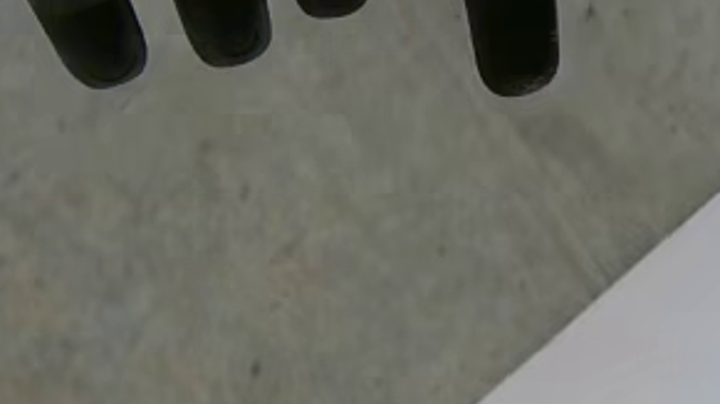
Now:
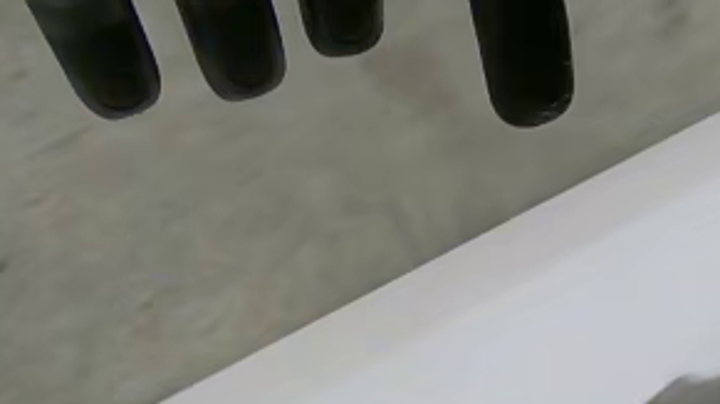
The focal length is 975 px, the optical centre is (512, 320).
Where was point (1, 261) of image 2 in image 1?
[256, 364]
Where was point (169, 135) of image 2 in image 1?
[372, 224]
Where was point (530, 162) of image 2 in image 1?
[666, 188]
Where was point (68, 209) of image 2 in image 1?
[303, 306]
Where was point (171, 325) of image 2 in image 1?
[405, 393]
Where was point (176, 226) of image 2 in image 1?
[394, 303]
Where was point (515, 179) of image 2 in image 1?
[659, 206]
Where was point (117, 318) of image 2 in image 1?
[359, 396]
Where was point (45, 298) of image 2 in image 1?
[298, 390]
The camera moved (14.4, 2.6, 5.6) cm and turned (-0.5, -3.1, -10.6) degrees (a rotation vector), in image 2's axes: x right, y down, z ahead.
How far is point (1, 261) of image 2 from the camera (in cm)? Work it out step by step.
Match in image 1: (256, 364)
Lens distortion: small
Corrected for the turn = (256, 364) rotated by (0.5, 3.1, 10.6) degrees = (309, 313)
Parallax in x = 309 - 1 = 308 px
Pixels from centre = 309 - 512 = -203 px
Depth = (focal length × move right - pixels from centre × move ahead) / parallax = (975 × 14.4 - (-203) × 5.6) / 308 = (14040 - (-1136.8)) / 308 = 15176.8 / 308 = 49.3 cm
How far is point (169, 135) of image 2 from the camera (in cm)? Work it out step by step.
Match in image 1: (372, 224)
Lens distortion: small
Corrected for the turn = (372, 224) rotated by (0.5, 3.1, 10.6) degrees = (446, 197)
Parallax in x = 446 - 169 = 277 px
Pixels from centre = 446 - 512 = -66 px
Depth = (focal length × move right - pixels from centre × move ahead) / parallax = (975 × 14.4 - (-66) × 5.6) / 277 = (14040 - (-369.6)) / 277 = 14409.6 / 277 = 52.0 cm
